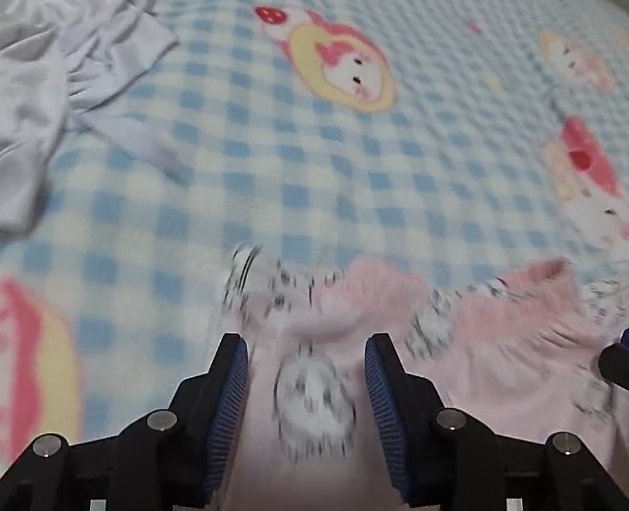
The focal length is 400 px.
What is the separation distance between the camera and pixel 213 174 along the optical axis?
185 millimetres

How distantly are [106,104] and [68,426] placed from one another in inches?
6.63

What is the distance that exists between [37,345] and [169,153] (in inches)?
4.31

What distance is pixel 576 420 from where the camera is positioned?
14.8cm

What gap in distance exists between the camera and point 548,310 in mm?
176

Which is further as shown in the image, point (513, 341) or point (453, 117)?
point (453, 117)

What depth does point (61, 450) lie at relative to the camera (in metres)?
0.063

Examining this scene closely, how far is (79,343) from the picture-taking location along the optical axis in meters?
0.123

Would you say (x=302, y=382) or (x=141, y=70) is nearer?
(x=302, y=382)

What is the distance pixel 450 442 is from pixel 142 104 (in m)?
0.211

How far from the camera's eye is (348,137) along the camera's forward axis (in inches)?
9.21

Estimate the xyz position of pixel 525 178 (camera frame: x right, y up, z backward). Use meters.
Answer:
(0.166, 0.059, -0.276)

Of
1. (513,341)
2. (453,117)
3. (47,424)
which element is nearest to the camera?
(47,424)

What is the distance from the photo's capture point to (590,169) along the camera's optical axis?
35.3 centimetres

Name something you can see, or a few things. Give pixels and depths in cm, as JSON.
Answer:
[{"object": "pink cloth", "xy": [312, 492], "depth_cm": 11.1}, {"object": "blue checked blanket", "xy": [312, 126], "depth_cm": 22.9}]

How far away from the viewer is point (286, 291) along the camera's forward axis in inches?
5.71

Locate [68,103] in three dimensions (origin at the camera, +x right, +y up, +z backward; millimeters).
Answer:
(-138, 85, -179)
